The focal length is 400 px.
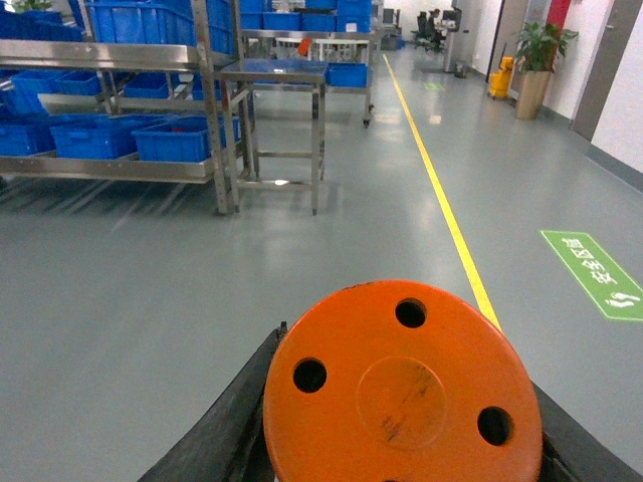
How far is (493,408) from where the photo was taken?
6.5 cm

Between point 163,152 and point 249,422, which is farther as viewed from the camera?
point 163,152

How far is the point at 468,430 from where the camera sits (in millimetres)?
63

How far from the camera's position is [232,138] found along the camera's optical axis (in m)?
2.231

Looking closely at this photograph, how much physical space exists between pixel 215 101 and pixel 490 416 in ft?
7.224

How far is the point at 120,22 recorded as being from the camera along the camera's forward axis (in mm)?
1771

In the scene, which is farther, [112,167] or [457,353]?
[112,167]

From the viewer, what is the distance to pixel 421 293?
0.071 m

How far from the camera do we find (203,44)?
6.228 feet

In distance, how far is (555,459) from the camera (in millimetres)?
64

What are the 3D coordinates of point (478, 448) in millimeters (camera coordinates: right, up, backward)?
(23, -31, -63)

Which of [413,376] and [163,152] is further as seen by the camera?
[163,152]

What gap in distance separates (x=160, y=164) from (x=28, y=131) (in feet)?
2.461

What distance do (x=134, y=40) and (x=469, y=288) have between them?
1.883 m

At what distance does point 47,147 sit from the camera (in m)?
2.266

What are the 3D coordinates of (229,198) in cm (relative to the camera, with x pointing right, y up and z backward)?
(-60.8, 32.2, -247.6)

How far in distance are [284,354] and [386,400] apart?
19mm

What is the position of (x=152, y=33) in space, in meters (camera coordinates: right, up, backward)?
(-0.786, 0.970, -1.783)

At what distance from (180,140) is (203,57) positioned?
1.367 ft

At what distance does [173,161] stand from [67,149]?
58.0cm

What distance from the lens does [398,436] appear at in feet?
0.206
